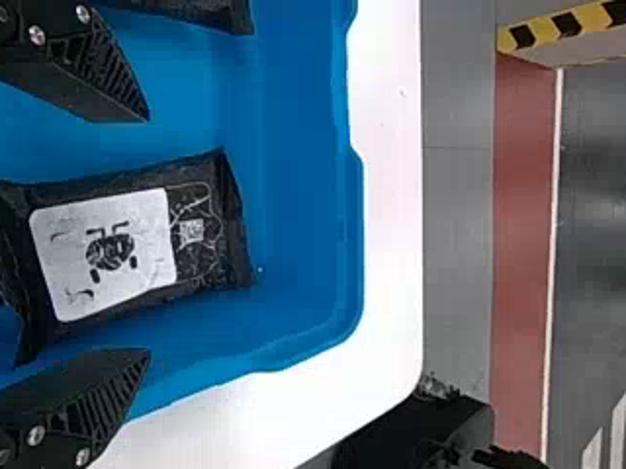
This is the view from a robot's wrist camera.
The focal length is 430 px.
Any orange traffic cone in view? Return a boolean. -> False
Is distance camera to the spot at (464, 213) smaller than 40 inches? Return a boolean. -> False
Of the spot at (407, 319) and the spot at (550, 151), which lies nearer to the camera? -> The spot at (407, 319)
Which is closer to where the photo was taken from, the spot at (445, 212) or the black packet at (106, 251)? -> The black packet at (106, 251)
